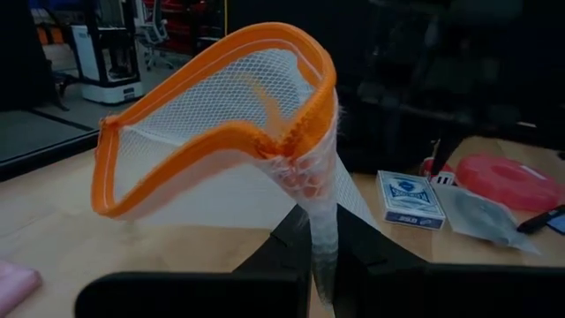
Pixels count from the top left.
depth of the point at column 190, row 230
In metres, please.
0.293 metres

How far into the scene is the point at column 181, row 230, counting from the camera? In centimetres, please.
29.2 centimetres

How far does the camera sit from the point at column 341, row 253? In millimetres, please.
72 millimetres

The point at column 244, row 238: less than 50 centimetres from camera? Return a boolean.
True

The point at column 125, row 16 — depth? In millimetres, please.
3069 millimetres

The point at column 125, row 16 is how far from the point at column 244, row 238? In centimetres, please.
364.6 centimetres

